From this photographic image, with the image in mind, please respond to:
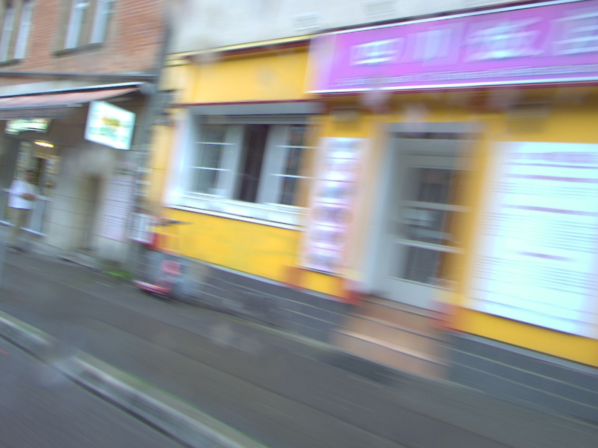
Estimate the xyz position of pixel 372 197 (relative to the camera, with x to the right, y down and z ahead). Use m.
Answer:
(0.91, -0.31, 4.72)

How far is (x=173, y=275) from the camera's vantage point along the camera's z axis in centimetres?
566

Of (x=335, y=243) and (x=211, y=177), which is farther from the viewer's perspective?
(x=211, y=177)

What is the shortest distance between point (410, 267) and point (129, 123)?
5.89 m

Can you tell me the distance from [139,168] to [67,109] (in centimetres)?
142

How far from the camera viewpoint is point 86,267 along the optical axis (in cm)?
742

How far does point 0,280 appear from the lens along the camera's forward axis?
5.63 metres

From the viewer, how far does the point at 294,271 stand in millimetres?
4957

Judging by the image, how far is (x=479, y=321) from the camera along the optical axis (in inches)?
155

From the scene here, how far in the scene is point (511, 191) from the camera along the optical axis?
12.9ft

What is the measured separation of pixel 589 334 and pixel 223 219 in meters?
4.61

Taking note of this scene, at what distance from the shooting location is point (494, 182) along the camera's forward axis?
13.2 ft

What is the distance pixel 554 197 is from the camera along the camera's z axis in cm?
375

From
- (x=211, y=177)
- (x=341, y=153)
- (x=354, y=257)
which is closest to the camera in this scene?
(x=354, y=257)

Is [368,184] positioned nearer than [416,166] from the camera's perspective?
Yes

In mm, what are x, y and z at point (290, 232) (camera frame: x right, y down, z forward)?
(-121, 114, 5236)

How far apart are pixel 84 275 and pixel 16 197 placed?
2955mm

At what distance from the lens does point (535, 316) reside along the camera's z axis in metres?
3.72

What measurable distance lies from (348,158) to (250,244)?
1.83m

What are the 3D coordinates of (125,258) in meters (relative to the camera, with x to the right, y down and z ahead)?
(-3.15, 0.60, 6.64)

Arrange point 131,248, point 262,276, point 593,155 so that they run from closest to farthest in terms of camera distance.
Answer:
1. point 593,155
2. point 262,276
3. point 131,248

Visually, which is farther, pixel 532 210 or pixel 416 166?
pixel 416 166

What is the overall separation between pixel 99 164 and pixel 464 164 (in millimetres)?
7464
